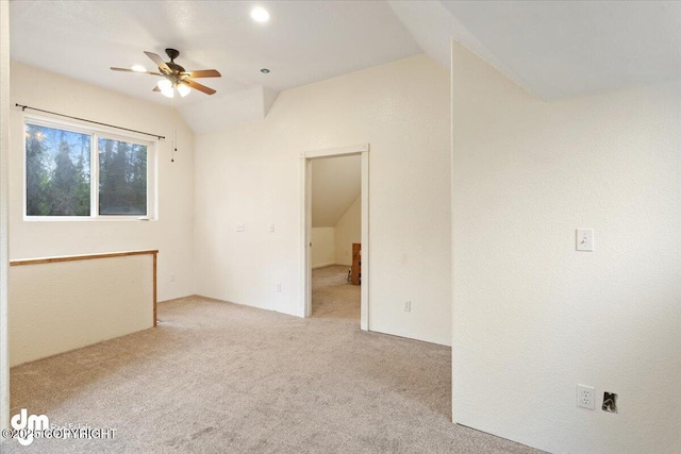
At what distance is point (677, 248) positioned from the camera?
4.58ft

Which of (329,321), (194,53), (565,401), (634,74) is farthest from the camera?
(329,321)

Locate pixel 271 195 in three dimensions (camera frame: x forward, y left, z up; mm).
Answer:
(4273, 947, 440)

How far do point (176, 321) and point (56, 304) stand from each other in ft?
3.96

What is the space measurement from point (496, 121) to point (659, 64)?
653mm

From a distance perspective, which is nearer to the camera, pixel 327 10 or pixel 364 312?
pixel 327 10

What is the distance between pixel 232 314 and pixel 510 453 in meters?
3.38

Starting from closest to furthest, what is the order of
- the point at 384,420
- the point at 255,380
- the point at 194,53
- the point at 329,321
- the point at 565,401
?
the point at 565,401 → the point at 384,420 → the point at 255,380 → the point at 194,53 → the point at 329,321

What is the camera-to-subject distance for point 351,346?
3.05 metres

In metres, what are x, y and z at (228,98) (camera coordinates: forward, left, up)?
(4.27, 1.55, 1.77)

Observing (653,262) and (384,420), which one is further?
(384,420)

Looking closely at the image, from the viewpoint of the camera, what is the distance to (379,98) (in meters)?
3.45

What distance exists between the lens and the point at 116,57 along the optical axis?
324cm

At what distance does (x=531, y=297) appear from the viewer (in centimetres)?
168

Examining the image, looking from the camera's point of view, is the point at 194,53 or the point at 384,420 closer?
the point at 384,420

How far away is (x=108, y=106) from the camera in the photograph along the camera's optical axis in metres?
4.11

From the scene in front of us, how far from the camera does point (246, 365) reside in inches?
103

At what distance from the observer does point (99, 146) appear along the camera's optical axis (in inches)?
163

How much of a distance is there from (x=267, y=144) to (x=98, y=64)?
198 centimetres

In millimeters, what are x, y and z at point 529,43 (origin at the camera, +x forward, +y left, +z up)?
(1216, -741, 723)

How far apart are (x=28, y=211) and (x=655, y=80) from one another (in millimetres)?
5435

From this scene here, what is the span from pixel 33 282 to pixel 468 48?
150 inches

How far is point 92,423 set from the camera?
73.0 inches
